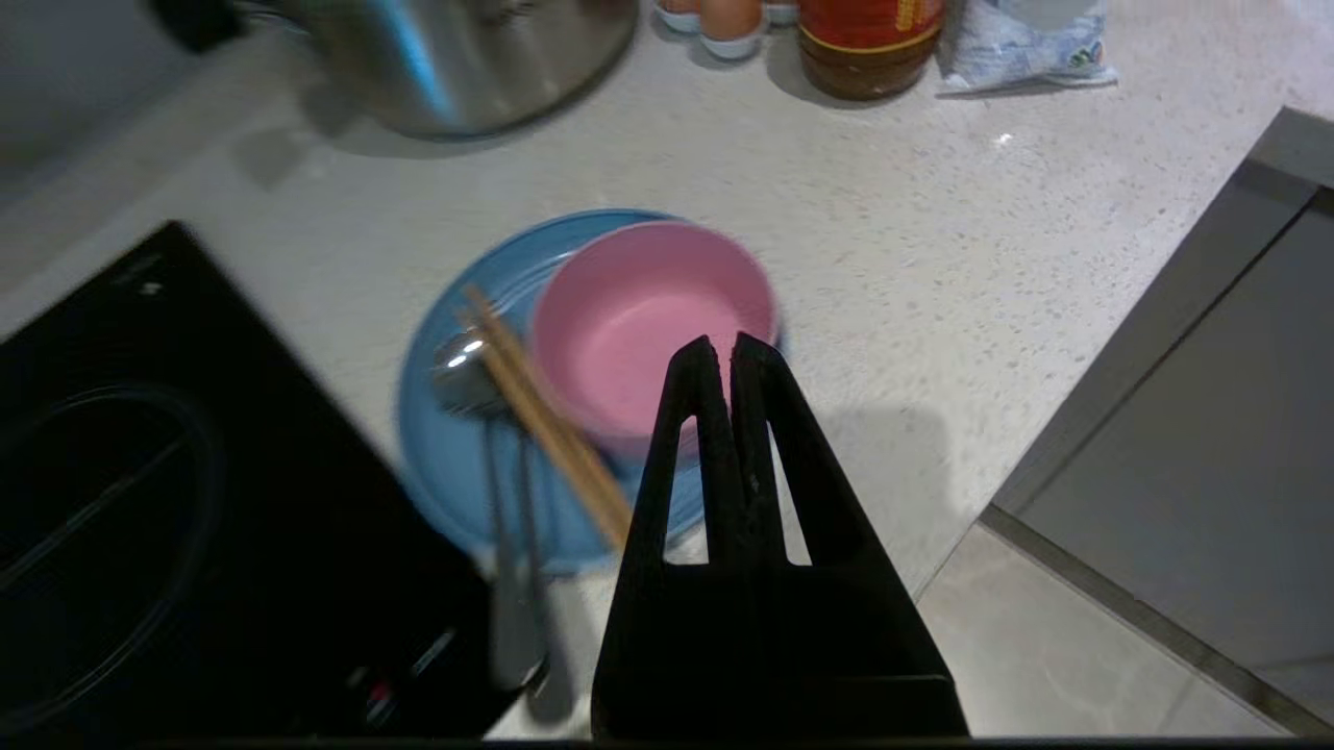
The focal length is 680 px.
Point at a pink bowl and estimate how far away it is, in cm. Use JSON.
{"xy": [651, 323], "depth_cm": 33.5}
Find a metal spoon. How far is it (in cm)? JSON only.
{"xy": [463, 369], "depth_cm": 33.0}
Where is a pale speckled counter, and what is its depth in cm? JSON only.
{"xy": [939, 260], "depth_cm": 34.4}
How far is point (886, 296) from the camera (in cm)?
34.2
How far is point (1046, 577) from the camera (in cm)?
106.2
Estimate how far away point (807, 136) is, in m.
0.402
